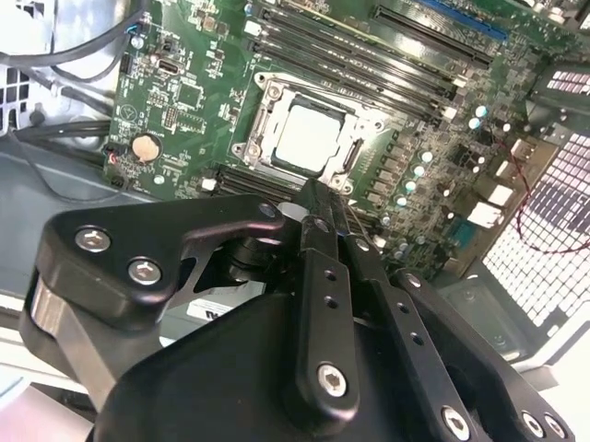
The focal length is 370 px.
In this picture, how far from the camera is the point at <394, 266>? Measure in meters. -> I'd say 0.337 m.
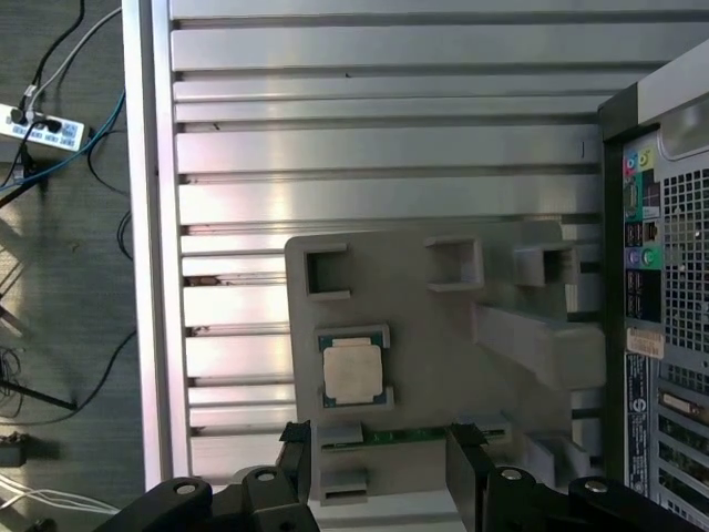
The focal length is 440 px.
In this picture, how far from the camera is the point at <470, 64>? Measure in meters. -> I'd say 0.343 m.
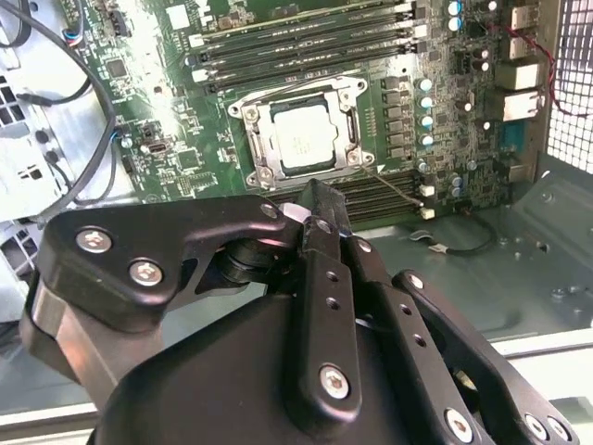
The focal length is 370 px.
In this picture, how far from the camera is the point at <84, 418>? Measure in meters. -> I'd say 0.199 m.
